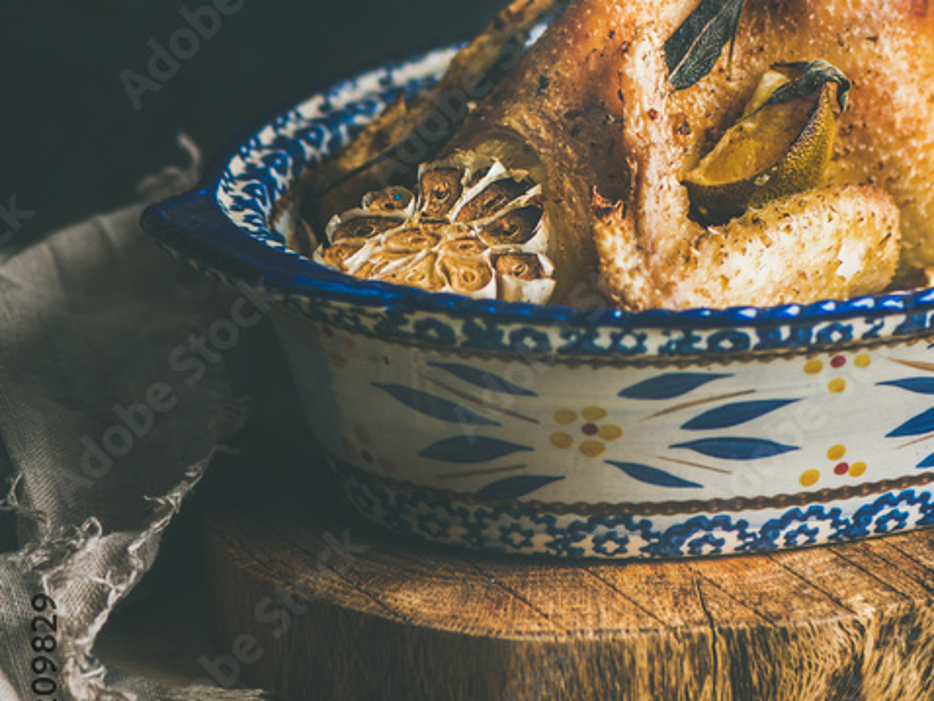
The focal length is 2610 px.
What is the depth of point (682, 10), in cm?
66.6
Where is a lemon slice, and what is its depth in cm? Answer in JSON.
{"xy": [770, 143], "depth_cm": 65.1}
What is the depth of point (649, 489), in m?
0.61
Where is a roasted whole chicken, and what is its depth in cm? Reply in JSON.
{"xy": [745, 67], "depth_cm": 66.9}
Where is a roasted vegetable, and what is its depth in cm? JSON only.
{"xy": [450, 233], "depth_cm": 63.1}
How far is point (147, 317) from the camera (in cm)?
71.1
